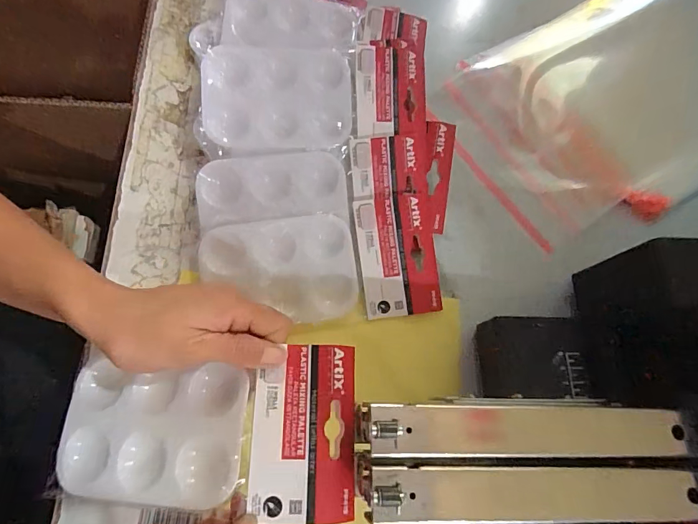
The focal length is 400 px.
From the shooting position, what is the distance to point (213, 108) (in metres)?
0.317

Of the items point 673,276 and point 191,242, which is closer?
point 673,276

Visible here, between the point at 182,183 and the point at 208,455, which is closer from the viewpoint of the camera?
the point at 208,455

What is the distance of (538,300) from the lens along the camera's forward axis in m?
0.350

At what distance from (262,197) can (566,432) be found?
262 millimetres

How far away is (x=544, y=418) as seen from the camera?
0.722 ft

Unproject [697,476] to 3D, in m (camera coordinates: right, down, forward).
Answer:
(0.186, 0.115, 0.224)

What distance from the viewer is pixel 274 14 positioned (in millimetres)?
370

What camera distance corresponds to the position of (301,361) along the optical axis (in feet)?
0.826

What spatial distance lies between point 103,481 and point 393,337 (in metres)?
0.221

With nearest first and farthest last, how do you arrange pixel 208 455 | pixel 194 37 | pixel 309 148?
pixel 208 455, pixel 309 148, pixel 194 37

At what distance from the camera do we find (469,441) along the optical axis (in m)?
0.209

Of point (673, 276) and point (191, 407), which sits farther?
point (673, 276)

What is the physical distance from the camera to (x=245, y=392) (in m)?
0.237

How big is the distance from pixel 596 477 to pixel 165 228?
0.346 m

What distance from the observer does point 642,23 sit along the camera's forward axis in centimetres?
45.3

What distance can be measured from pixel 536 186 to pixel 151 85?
0.386m

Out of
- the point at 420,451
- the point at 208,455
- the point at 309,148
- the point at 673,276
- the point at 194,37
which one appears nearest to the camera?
the point at 420,451

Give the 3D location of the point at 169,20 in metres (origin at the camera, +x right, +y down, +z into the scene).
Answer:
(-0.188, -0.252, 0.408)

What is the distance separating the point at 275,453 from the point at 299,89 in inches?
10.97

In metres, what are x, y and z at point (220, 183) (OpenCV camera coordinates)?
(-0.107, -0.065, 0.325)

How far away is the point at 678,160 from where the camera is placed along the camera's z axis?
16.05 inches

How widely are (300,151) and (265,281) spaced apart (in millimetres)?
112
